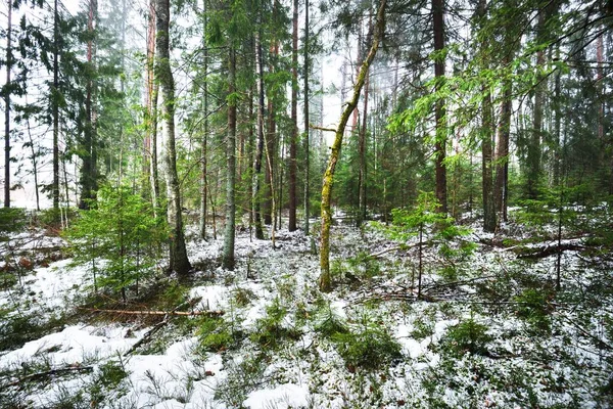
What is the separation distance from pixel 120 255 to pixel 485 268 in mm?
8720

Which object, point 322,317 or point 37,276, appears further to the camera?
point 37,276

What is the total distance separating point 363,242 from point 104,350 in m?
8.77

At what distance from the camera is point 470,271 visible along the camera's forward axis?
5633 mm

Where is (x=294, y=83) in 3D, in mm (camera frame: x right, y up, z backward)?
(-514, 5299, -10164)

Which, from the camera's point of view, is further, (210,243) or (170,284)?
(210,243)

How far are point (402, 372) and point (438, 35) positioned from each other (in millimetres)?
9541

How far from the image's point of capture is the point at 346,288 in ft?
18.5

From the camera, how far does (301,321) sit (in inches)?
170

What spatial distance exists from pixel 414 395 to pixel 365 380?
0.56m

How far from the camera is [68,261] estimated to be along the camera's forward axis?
29.3 feet

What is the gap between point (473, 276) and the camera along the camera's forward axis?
17.4 ft

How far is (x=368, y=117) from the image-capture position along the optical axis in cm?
1883

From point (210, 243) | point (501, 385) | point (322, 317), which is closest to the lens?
point (501, 385)

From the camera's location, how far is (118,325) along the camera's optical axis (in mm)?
4836

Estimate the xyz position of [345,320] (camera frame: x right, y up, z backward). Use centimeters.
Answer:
(69, -204, -409)

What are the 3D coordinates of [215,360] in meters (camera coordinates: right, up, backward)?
(-1.40, -2.39, -3.55)

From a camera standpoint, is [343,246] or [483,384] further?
[343,246]

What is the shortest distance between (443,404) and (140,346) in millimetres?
4713

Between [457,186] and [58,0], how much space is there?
21.9 m

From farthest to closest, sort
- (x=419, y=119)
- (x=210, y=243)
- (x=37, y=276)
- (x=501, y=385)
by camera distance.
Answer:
(x=210, y=243) > (x=37, y=276) > (x=419, y=119) > (x=501, y=385)

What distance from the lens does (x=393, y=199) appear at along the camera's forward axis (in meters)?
15.8

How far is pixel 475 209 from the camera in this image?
1664 cm
